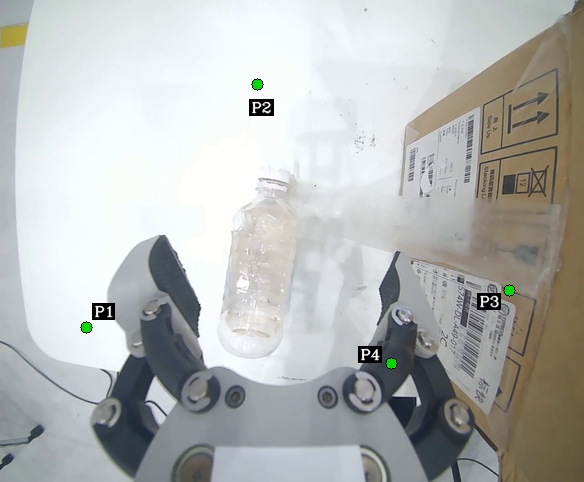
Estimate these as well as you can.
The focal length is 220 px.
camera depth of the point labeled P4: 66 millimeters
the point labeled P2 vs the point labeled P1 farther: The point labeled P1
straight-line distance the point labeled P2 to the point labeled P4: 264 millimeters
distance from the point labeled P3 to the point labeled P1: 414 millimeters
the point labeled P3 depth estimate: 114 millimeters
